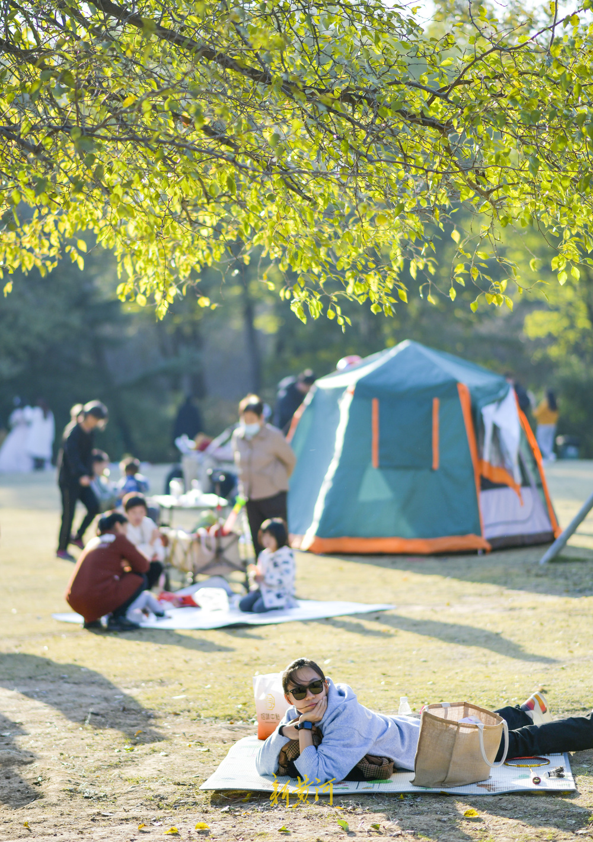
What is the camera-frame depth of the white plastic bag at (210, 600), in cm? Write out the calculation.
Opposite edges: (193, 597), (228, 597)
True size across the line of sight: about 31.7 cm
Size in pixels = 228 - 193 = 35 px
Focal length: about 1840 px
Depth = focal length * true size / size in pixels = 1840 * 31.7 / 35 = 1666.5 cm
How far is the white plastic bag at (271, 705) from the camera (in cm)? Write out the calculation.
Opposite edges: (259, 674), (265, 739)
True size across the line of sight: about 31.7 cm
Size in pixels = sqrt((265 - 259)^2 + (739 - 674)^2) = 65 px
Depth = focal length * true size / size in pixels = 1840 * 31.7 / 65 = 897.4 cm
